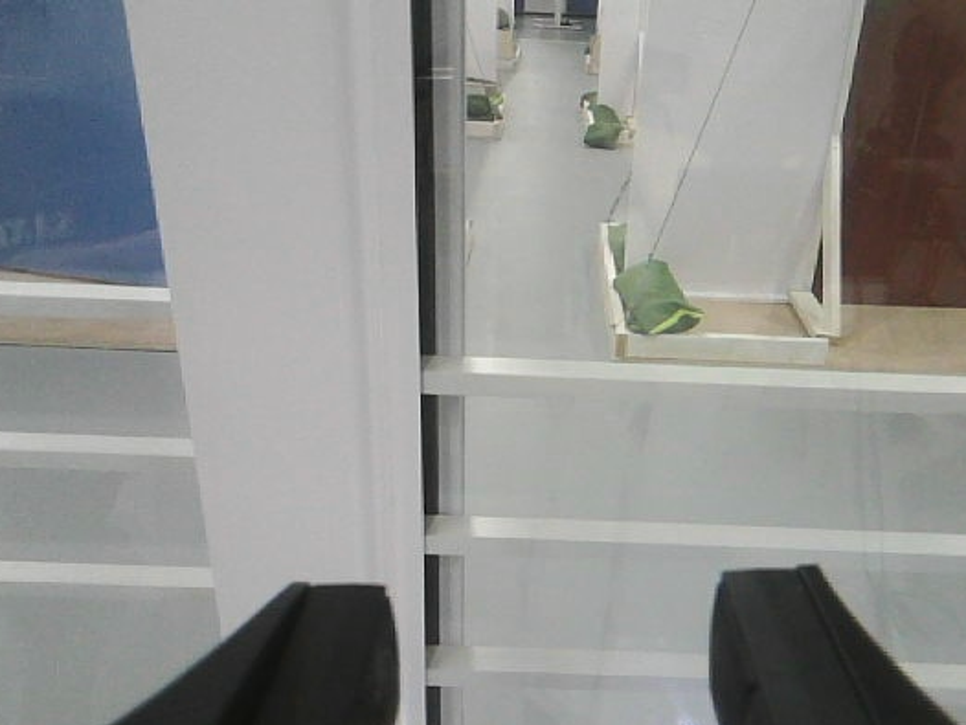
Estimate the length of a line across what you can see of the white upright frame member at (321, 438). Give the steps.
True size ≈ 7.9 cm
Endpoints: (193, 442), (419, 436)
Apparent size = √((419 − 193)² + (442 − 436)²) = 226 px
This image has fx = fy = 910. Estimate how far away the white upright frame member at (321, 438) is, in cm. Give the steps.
Distance = focal length × true size / apparent size = 910 × 7.9 / 226 = 31.8 cm
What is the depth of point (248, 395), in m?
0.311
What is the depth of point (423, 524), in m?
0.339
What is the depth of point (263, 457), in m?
0.322
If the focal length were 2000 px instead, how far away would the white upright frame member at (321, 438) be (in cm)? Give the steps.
Distance = focal length × true size / apparent size = 2000 × 7.9 / 226 = 69.9 cm
